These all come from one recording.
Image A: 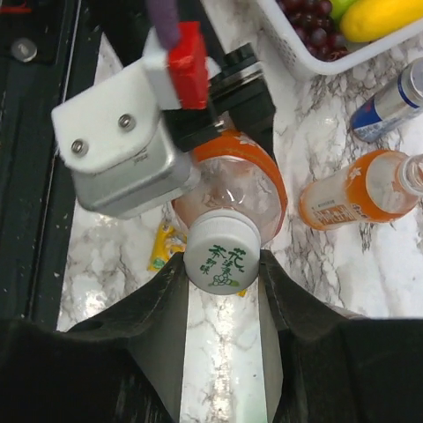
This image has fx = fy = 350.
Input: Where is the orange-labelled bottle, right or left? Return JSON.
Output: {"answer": "right"}
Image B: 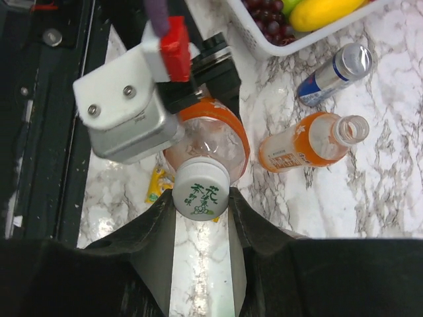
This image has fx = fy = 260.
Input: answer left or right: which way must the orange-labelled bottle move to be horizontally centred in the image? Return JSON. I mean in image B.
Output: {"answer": "left"}
